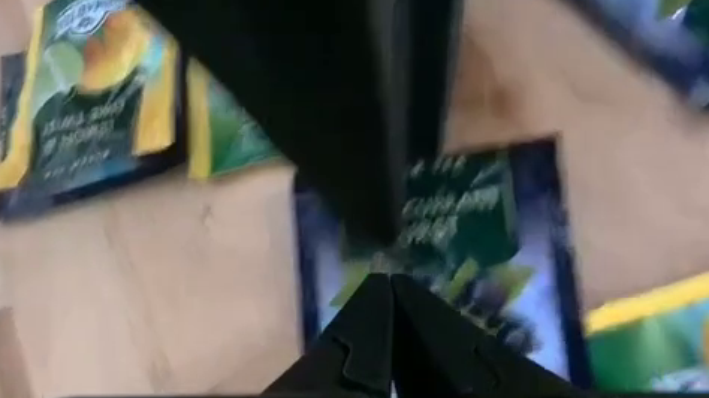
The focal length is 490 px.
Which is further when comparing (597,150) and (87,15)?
(87,15)

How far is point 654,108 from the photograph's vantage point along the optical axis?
0.117 meters

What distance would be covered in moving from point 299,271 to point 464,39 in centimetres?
7.7

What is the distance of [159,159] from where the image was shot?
139 mm

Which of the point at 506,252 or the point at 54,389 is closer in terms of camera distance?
the point at 506,252

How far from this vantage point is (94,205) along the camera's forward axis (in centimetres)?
15.3

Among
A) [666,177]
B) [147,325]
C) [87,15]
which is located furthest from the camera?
[87,15]

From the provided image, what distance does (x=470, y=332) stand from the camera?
0.074 metres

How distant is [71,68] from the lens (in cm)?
15.6

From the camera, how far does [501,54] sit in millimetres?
131

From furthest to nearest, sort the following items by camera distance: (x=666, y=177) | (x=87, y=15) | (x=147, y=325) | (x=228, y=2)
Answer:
(x=87, y=15) > (x=147, y=325) > (x=666, y=177) > (x=228, y=2)

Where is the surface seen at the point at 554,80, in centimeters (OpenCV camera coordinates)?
(5.1, -3.0, 12.5)

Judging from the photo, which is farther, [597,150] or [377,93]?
[597,150]

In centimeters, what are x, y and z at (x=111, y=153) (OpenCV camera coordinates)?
(-7.1, -1.3, 14.0)

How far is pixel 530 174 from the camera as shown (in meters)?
0.120

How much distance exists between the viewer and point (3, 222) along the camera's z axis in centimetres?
16.1

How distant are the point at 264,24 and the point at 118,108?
98 millimetres

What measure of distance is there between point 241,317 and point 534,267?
7.6cm

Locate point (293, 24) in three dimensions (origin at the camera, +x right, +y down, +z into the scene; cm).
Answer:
(-0.8, -2.4, 6.6)

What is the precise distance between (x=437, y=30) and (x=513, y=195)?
0.051 metres

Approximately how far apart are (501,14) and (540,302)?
0.078m

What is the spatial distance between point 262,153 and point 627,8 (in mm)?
102

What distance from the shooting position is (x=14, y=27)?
7.34 inches
